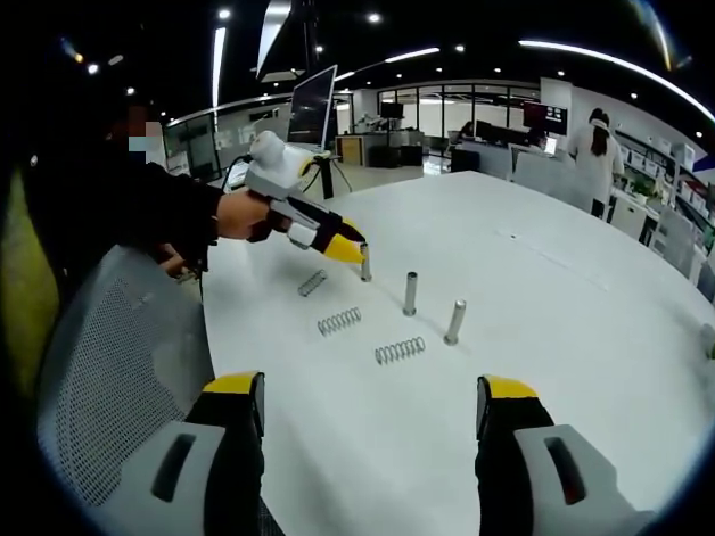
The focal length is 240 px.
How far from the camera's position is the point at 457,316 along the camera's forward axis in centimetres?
22.8

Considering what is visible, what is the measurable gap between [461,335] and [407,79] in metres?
6.61

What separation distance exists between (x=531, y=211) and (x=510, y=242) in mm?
300

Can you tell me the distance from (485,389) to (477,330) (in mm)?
193

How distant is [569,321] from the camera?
0.788ft

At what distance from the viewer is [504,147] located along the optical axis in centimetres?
355.0

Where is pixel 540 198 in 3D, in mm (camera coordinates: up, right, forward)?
(276, 705, 712)

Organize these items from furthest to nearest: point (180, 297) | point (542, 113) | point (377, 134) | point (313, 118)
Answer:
point (377, 134) > point (542, 113) > point (313, 118) > point (180, 297)

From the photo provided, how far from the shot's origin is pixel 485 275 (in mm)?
347

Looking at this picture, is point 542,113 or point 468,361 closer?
point 468,361

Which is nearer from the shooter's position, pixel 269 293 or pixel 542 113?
pixel 269 293

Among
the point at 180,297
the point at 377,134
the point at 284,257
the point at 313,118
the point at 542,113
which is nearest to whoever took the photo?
the point at 180,297

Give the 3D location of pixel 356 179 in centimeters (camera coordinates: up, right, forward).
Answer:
(151.0, -1.7, 391.3)

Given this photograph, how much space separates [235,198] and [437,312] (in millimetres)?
297

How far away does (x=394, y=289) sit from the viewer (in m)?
0.34

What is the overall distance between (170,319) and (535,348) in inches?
18.59

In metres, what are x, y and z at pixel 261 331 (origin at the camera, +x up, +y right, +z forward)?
(-0.081, -0.124, 0.285)

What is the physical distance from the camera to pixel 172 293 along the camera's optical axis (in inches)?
11.16

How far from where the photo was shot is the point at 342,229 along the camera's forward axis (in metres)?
0.33

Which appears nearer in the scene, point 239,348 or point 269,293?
point 239,348

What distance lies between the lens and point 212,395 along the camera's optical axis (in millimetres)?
77

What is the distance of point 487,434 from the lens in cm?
6.7

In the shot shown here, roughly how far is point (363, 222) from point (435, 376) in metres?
0.40
